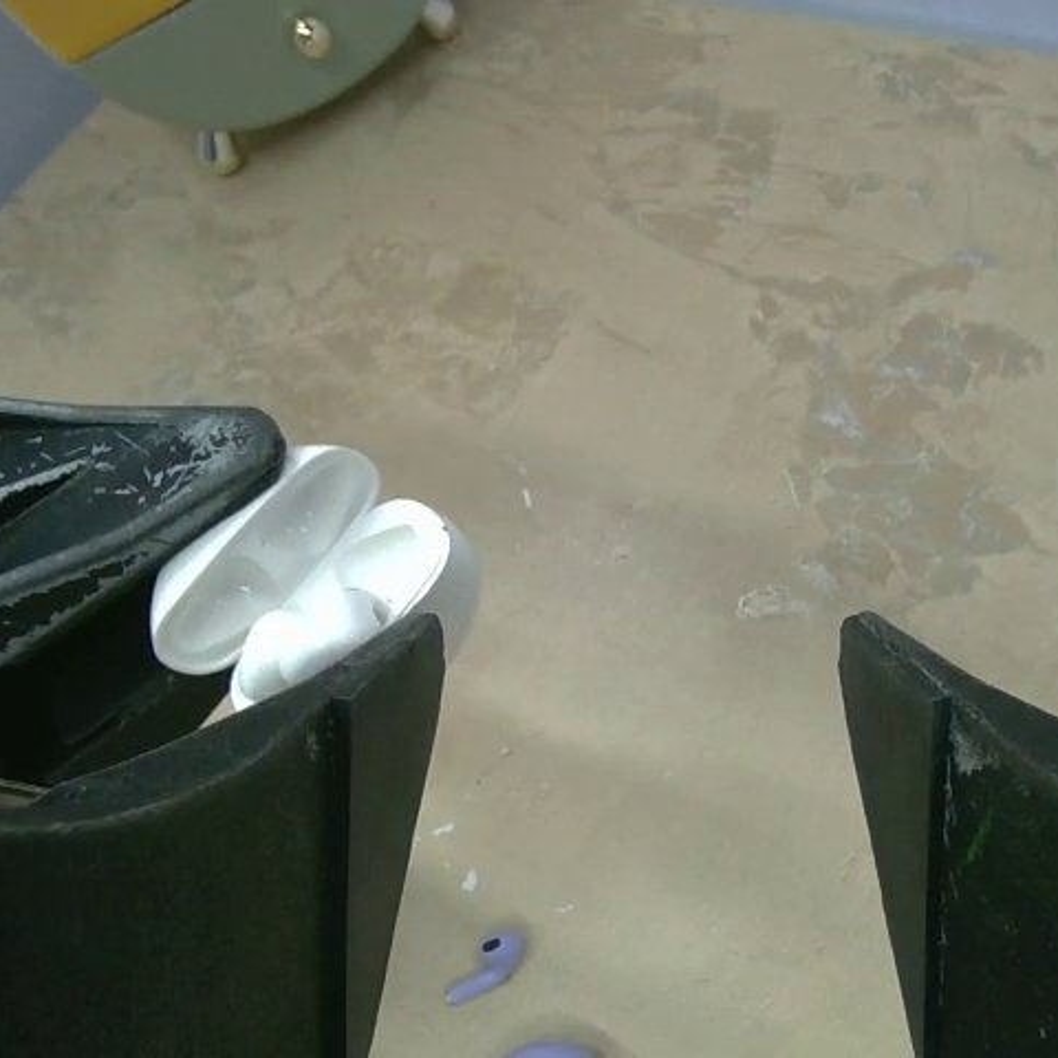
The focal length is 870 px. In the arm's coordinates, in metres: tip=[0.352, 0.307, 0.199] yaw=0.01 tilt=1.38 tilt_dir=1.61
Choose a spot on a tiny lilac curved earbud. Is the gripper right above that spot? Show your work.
Tiny lilac curved earbud: pixel (503, 948)
Going straight down, the gripper lands at: (733, 818)
Offset right in the picture ≈ -0.082 m
Offset up in the picture ≈ -0.042 m
Picture right, in the arm's axes = (cos(yaw), sin(yaw)) = (cos(0.01), sin(0.01)) = (1.000, 0.010)
Picture up, in the arm's axes = (-sin(yaw), cos(yaw)) = (-0.010, 1.000)
Move = offset right × picture right + offset up × picture up = -0.082 × (1.000, 0.010) + (-0.042) × (-0.010, 1.000) = (-0.082, -0.043) m
New position = tip + move = (0.352, 0.307) + (-0.082, -0.043) = (0.270, 0.264) m
Distance to move = √((-0.082)² + (-0.043)²) = 0.093 m
Lined up (within 0.02 m)? 0.093 ≥ 0.02, so no
